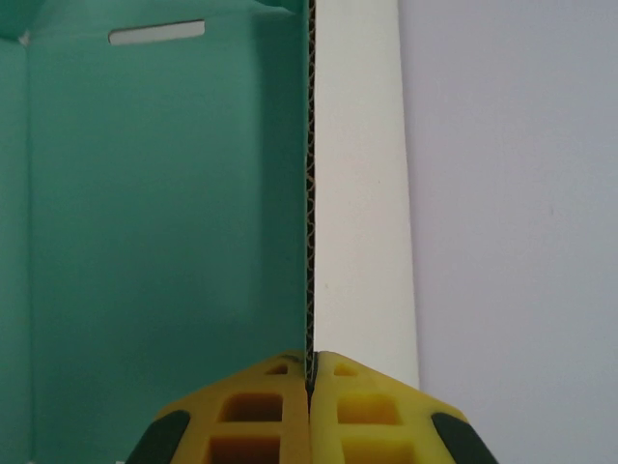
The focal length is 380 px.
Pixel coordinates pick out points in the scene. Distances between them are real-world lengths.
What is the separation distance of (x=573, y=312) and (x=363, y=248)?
11.20 inches

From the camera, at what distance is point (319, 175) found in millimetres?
322

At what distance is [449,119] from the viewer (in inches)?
19.35

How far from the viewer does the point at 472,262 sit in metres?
0.511

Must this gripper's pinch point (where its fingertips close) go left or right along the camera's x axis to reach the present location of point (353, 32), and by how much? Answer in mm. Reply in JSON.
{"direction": "right", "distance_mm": 42}

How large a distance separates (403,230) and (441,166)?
0.330 ft

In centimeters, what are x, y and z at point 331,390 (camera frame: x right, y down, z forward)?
(0.4, 3.0, 7.2)

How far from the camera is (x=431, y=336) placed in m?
0.564

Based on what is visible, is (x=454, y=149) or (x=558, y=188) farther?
(x=454, y=149)

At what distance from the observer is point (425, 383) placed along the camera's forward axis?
1.920ft

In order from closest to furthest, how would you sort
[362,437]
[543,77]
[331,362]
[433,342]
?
[362,437] → [331,362] → [543,77] → [433,342]

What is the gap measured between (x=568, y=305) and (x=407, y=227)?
8.56 inches

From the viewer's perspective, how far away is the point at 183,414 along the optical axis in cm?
6.4

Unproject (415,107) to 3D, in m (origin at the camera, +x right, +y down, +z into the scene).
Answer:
(0.142, -0.168, 0.511)

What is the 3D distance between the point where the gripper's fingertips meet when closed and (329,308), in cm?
24.8

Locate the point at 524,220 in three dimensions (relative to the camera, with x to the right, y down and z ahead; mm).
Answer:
(266, -13, 467)

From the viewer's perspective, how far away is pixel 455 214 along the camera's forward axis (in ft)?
1.676

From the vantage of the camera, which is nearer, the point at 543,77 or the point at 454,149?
the point at 543,77

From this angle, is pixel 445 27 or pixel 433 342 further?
pixel 433 342

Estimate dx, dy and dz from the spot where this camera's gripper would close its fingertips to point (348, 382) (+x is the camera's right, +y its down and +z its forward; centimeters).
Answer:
(0.6, -0.6, -1.9)

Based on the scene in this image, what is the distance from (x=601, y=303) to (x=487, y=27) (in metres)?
0.355

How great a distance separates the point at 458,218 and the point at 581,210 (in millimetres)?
138

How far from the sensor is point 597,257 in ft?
1.428

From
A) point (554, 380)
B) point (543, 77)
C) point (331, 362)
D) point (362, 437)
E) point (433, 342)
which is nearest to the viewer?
point (362, 437)

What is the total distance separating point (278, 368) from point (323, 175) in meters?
0.258

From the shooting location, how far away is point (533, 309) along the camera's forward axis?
482 millimetres

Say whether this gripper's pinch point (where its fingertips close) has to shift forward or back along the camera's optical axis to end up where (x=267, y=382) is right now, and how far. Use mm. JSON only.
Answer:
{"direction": "back", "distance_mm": 18}
